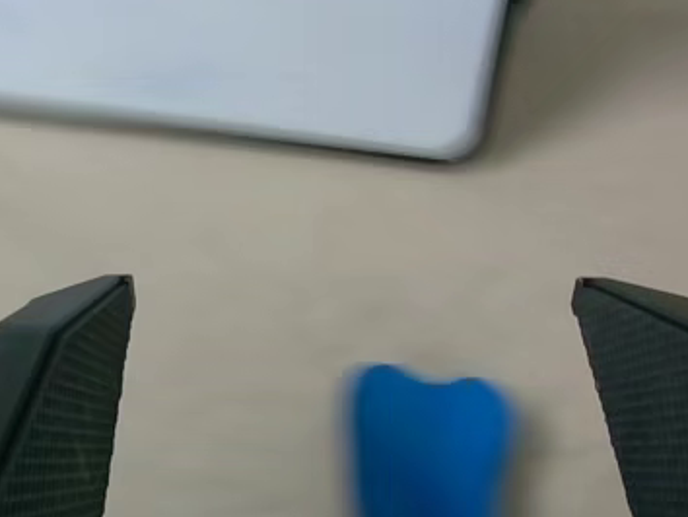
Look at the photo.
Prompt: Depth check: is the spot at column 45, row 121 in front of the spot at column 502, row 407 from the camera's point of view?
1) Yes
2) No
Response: 2)

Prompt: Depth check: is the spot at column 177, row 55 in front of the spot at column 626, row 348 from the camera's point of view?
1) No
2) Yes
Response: 1)

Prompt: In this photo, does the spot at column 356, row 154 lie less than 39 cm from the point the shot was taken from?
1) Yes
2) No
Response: 1)

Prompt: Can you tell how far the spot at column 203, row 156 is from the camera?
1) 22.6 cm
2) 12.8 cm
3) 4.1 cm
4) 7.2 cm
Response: 1)

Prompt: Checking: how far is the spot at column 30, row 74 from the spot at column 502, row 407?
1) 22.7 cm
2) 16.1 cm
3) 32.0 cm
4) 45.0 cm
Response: 2)

